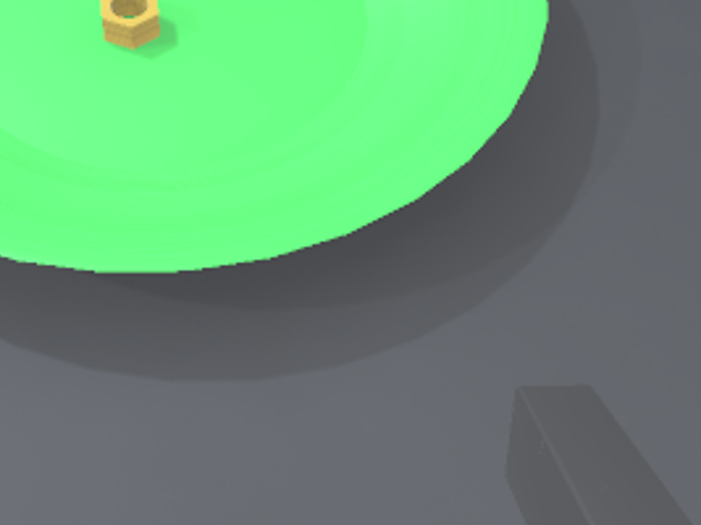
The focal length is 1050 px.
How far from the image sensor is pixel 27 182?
256 millimetres

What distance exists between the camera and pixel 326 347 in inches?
9.77

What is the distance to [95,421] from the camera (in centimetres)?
23.0

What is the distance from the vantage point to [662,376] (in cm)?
25.4

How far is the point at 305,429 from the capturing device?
23.5 cm

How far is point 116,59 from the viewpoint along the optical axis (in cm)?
29.1
